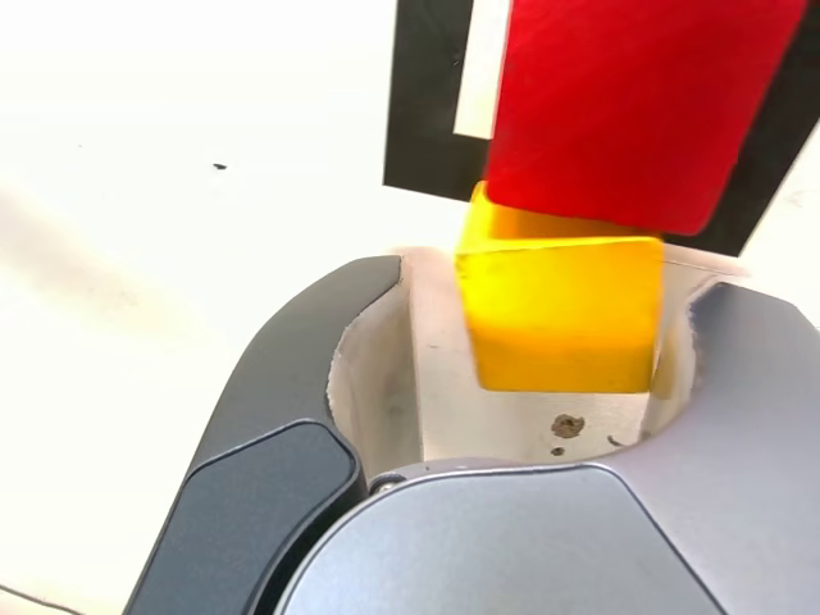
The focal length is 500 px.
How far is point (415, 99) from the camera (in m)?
0.129
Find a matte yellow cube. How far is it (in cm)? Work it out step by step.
Location: (561, 291)
Edge pixels: (459, 286), (660, 292)
Size in the image = √((660 - 459)² + (292 - 286)²) = 201 px
Physical size ≈ 4.0 cm
Depth = focal length · physical size / size in the image = 500 · 4.0 / 201 = 10.0 cm
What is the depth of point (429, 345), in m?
0.175
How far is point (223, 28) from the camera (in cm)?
13.0
